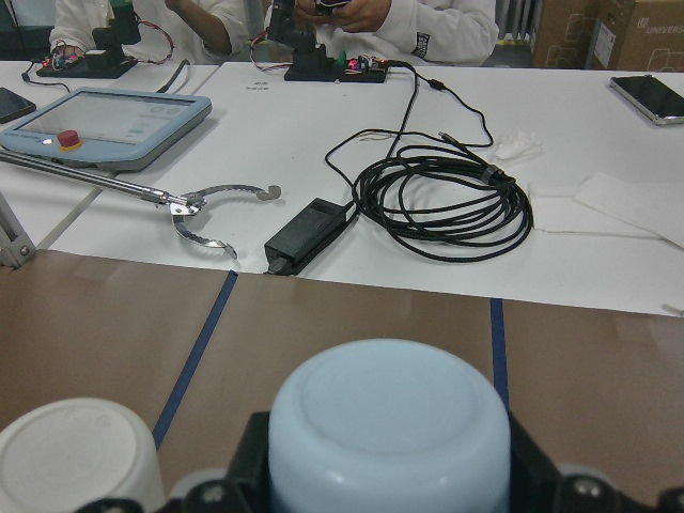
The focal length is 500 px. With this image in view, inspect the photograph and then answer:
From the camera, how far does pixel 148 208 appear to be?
0.68m

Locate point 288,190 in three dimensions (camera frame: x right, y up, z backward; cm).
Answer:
(-7.9, 9.2, -69.5)

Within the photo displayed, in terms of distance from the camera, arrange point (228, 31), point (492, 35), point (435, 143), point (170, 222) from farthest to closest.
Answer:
point (228, 31) → point (492, 35) → point (435, 143) → point (170, 222)

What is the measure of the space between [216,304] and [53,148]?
0.50 m

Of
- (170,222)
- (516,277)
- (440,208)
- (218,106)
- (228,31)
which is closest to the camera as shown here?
(516,277)

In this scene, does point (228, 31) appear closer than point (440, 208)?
No

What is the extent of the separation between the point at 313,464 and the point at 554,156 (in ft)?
2.34

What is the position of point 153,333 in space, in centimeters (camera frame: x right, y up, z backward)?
(-16.1, -6.5, -41.9)

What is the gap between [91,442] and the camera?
17.5 centimetres

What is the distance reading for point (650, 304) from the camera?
1.666 ft

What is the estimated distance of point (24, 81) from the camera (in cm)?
103.9

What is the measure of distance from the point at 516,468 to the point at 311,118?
790 mm

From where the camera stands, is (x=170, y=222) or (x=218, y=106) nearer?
(x=170, y=222)

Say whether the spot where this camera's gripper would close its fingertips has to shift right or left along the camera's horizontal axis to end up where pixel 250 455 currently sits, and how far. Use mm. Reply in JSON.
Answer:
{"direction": "left", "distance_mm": 36}

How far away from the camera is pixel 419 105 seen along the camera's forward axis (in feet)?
2.84

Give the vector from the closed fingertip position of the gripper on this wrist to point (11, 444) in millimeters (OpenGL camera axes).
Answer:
(-128, -8, -12)

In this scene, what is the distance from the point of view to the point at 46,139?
776mm

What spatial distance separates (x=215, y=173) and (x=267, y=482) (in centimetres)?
65.8

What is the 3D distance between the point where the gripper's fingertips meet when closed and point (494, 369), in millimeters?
239

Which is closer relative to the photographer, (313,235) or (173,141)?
(313,235)

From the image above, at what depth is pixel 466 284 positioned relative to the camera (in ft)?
1.79

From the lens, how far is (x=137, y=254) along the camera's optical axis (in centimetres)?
61.1

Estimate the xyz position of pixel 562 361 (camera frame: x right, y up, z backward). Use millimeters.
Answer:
(165, -80, -376)

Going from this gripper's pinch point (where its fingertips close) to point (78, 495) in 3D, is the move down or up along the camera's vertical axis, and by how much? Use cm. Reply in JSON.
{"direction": "down", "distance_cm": 2.0}

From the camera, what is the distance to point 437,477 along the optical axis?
9.9 cm

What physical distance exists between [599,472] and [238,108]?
79.3 cm

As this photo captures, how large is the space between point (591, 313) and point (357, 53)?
930 millimetres
